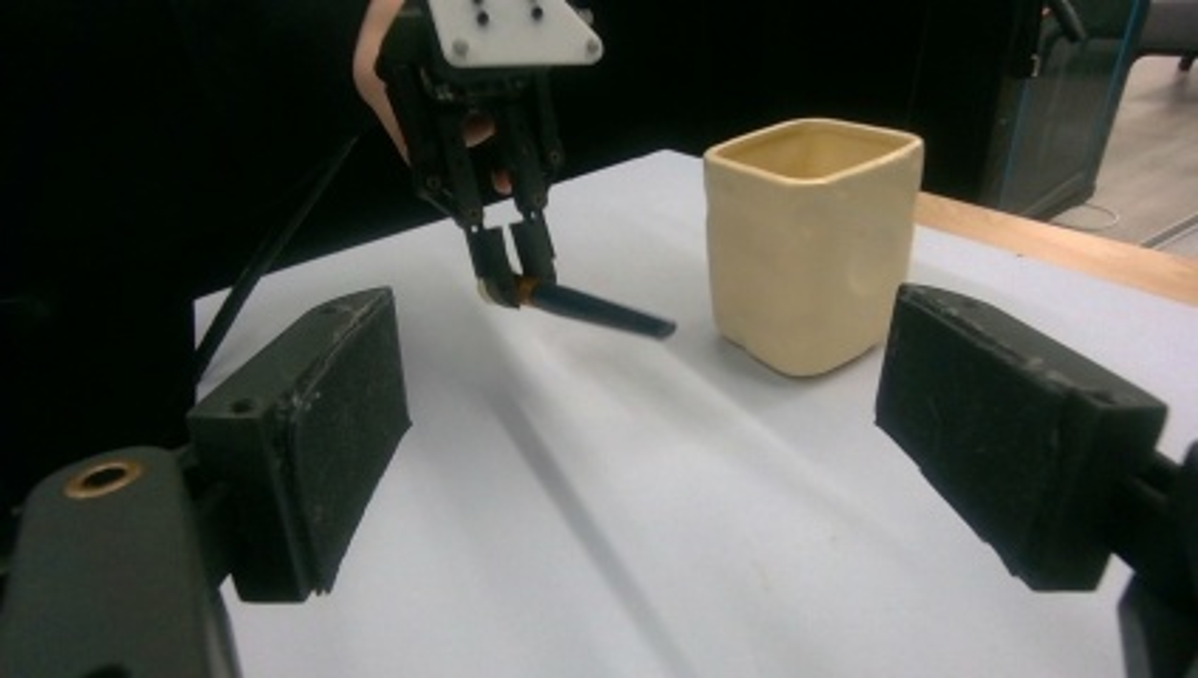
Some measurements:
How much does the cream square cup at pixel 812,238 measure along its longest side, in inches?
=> Around 5.5in.
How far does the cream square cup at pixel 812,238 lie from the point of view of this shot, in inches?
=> Around 10.7in.
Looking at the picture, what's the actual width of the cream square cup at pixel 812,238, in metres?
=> Around 0.099m.
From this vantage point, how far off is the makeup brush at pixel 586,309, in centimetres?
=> Around 26.5cm.
